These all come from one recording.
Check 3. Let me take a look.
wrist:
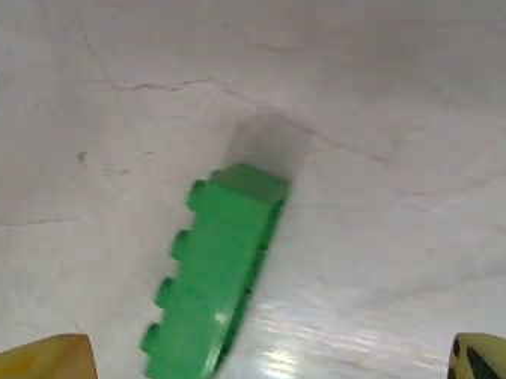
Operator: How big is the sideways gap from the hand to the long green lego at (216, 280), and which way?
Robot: left by 1.4 cm
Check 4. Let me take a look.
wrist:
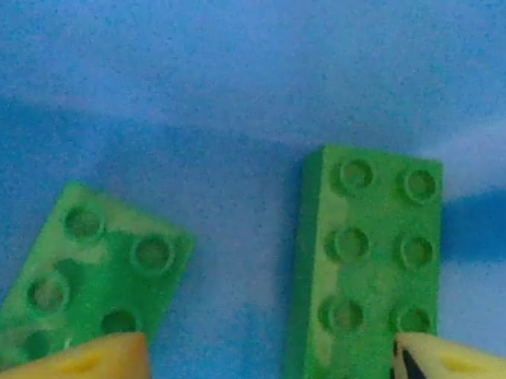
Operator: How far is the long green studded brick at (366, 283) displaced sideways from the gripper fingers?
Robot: right by 2.2 cm
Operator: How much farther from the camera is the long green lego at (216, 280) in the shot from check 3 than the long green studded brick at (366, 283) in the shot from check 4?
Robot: 2.9 cm
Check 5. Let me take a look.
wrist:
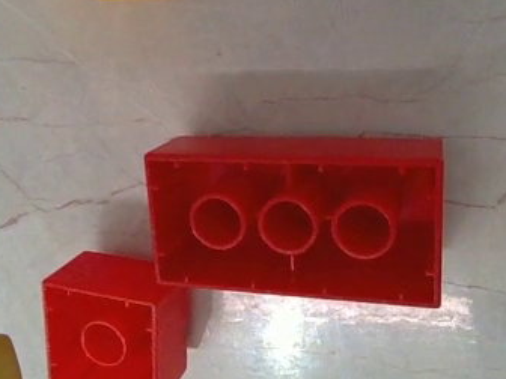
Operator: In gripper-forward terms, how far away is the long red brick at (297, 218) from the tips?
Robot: approx. 4.1 cm
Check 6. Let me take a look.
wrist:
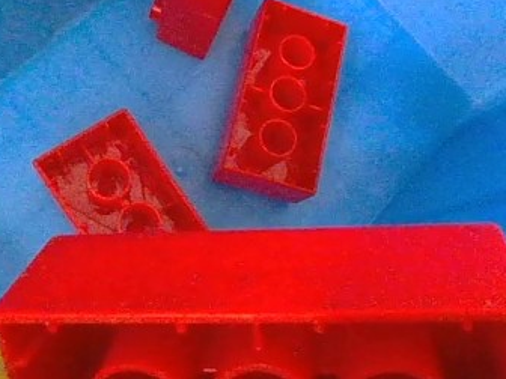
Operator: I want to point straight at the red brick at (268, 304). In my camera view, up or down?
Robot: up
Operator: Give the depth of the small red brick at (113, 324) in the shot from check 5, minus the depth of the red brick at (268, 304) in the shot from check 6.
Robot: 7.7 cm
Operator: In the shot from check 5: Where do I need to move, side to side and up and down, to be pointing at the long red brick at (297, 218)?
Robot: right by 0.6 cm and up by 0.0 cm
